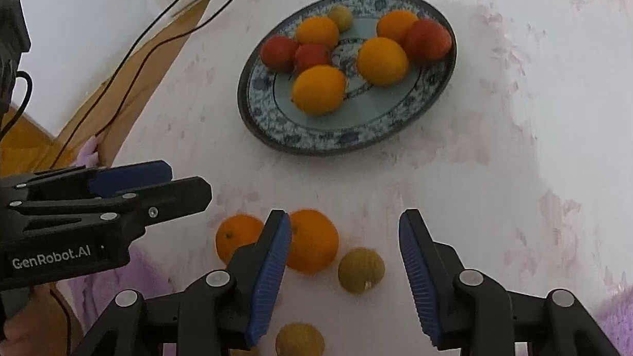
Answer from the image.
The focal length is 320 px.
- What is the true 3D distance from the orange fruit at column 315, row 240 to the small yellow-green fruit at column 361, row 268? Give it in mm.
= 27
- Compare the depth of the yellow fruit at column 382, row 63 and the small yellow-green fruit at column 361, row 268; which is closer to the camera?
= small yellow-green fruit
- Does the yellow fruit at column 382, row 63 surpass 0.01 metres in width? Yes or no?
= Yes
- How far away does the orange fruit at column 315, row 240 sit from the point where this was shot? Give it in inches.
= 6.1
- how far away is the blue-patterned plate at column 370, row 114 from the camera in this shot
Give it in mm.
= 217
